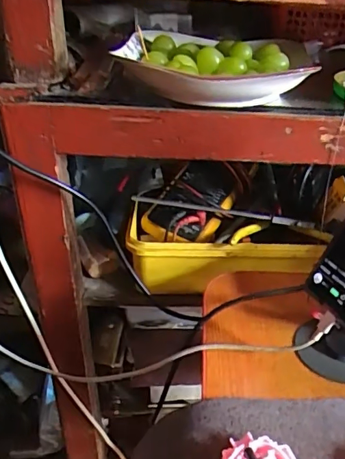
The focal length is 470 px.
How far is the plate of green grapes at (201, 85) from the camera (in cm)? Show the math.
Endpoints: (109, 52), (321, 68)
Actual size ≈ 21.4 cm
Apparent size = sqrt((321 - 109)^2 + (68 - 52)^2) = 213 px
Distance from the camera = focal length * actual size / apparent size = 470 * 21.4 / 213 = 47.2 cm
